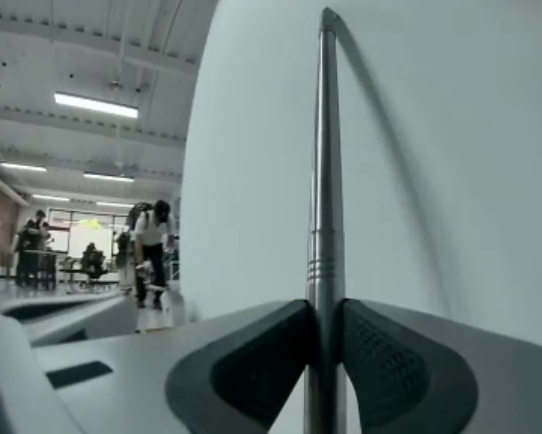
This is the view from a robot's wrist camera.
Q: Which is nearer to the camera, would you say: the surface at (182, 9) or the surface at (121, 139)?
A: the surface at (182, 9)
Q: From this vantage point, how far off is the surface at (309, 73)?
A: 0.292 meters
Q: What's the depth to the surface at (303, 202)?
A: 0.288 meters
Q: Which is at a greater distance from the camera, the surface at (374, 83) or the surface at (169, 20)?
A: the surface at (169, 20)
Q: Guess how far the surface at (444, 220) is from the lens.
A: 0.136 meters
